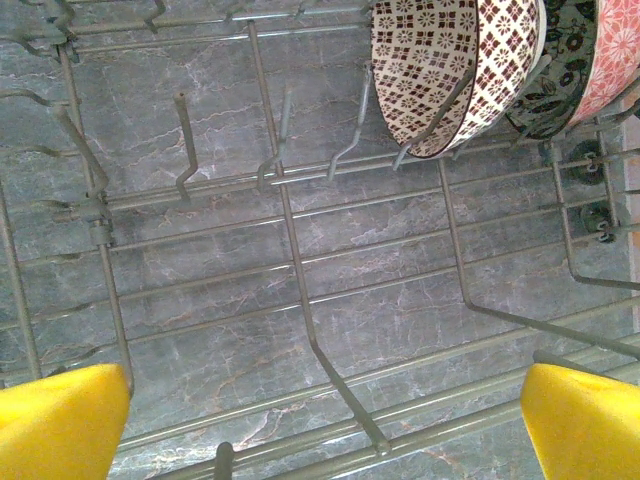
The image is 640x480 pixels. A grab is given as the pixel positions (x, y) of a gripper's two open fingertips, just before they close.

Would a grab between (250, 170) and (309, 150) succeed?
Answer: Yes

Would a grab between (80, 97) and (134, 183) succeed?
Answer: Yes

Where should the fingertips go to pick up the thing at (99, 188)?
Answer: [[74, 84], [204, 228]]

